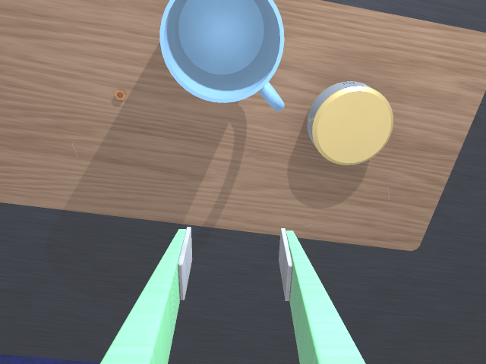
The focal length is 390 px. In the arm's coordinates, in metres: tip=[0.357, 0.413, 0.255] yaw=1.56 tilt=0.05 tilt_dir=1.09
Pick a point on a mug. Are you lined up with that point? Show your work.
Mug: pixel (223, 48)
Spot straight below the gripper: (224, 85)
Gap right in the image ≈ 0.000 m
Gap up in the image ≈ 0.038 m
Image right, in the arm's axes = (cos(yaw), sin(yaw)) = (cos(1.56), sin(1.56)) = (0.011, 1.000)
Image up, in the arm's axes = (-sin(yaw), cos(yaw)) = (-1.000, 0.011)
Move = gap right × image right + gap up × image up = 0.000 × (0.011, 1.000) + 0.038 × (-1.000, 0.011) = (-0.038, 0.000) m
Goal = tip + move = (0.357, 0.413) + (-0.038, 0.000) = (0.319, 0.413) m
Length of the move = √((-0.038)² + 0.000²) = 0.038 m
Lined up (within 0.02 m)? 0.038 ≥ 0.02, so no
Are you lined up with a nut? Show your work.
Nut: pixel (118, 96)
Spot straight below the gripper: (224, 85)
Gap right in the image ≈ -0.110 m
Gap up in the image ≈ -0.012 m
Image right, in the arm's axes = (cos(yaw), sin(yaw)) = (cos(1.56), sin(1.56)) = (0.011, 1.000)
Image up, in the arm's axes = (-sin(yaw), cos(yaw)) = (-1.000, 0.011)
Move = gap right × image right + gap up × image up = -0.110 × (0.011, 1.000) + (-0.012) × (-1.000, 0.011) = (0.011, -0.110) m
Goal = tip + move = (0.357, 0.413) + (0.011, -0.110) = (0.368, 0.303) m
Length of the move = √(0.011² + (-0.110)²) = 0.111 m
Lined up (within 0.02 m)? 0.111 ≥ 0.02, so no
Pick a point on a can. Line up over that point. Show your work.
Can: pixel (349, 123)
Spot straight below the gripper: (224, 85)
Gap right in the image ≈ 0.127 m
Gap up in the image ≈ -0.031 m
Image right, in the arm's axes = (cos(yaw), sin(yaw)) = (cos(1.56), sin(1.56)) = (0.011, 1.000)
Image up, in the arm's axes = (-sin(yaw), cos(yaw)) = (-1.000, 0.011)
Move = gap right × image right + gap up × image up = 0.127 × (0.011, 1.000) + (-0.031) × (-1.000, 0.011) = (0.032, 0.127) m
Goal = tip + move = (0.357, 0.413) + (0.032, 0.127) = (0.389, 0.540) m
Length of the move = √(0.032² + 0.127²) = 0.131 m
Lined up before moving (within 0.02 m)? 0.131 ≥ 0.02, so no
